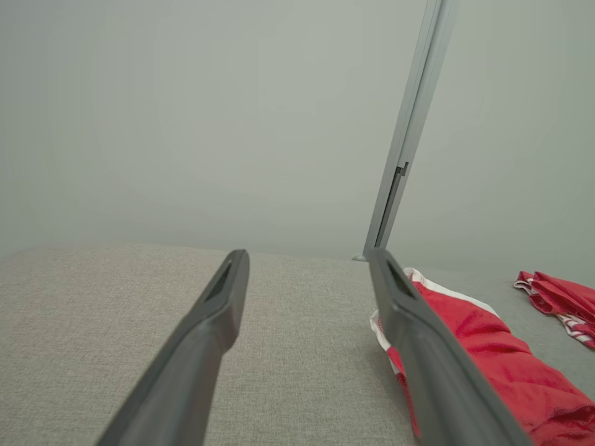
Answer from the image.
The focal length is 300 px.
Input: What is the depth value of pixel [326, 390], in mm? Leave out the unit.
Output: 251
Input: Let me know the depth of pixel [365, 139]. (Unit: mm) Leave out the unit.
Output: 708
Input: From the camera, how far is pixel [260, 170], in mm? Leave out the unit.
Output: 715
